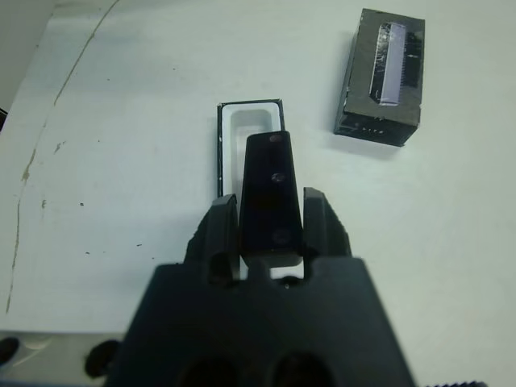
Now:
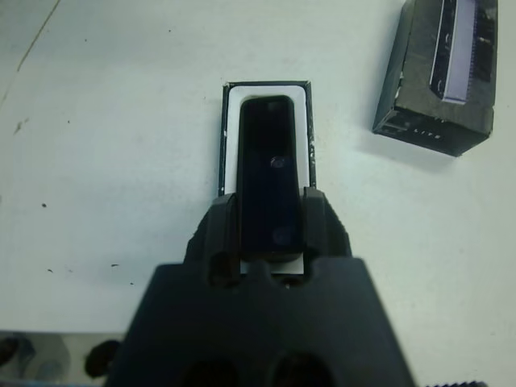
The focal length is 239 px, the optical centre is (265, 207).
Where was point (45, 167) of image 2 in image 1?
[80, 176]
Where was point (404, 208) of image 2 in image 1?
[361, 189]
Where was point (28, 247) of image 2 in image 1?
[68, 237]
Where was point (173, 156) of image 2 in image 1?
[180, 162]
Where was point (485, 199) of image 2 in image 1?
[427, 178]
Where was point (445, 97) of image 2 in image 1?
[381, 101]
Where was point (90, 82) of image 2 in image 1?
[114, 111]
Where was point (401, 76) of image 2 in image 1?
[348, 89]
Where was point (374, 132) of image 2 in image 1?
[335, 133]
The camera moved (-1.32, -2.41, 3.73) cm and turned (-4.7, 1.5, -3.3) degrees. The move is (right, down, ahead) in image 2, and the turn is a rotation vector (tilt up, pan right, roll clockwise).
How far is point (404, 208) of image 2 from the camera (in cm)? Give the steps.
Same point in image 1: (361, 189)
Lens distortion: small
With the camera's turn undone = (361, 189) rotated by (4.7, -1.5, 3.3) degrees = (356, 175)
Parallax in x = 356 - 404 = -48 px
Pixels from centre = 356 - 265 = 91 px
Depth = (focal length · move right - pixels from centre · move ahead) / parallax = (239 · (-1.32) - 91 · 3.73) / (-48) = (-315.48 - 339.43) / (-48) = -654.91 / (-48) = 13.6 cm
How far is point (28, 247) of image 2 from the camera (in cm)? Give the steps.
Same point in image 1: (68, 237)
Lens distortion: too large to triangulate
Estimated depth ≈ 13.9 cm
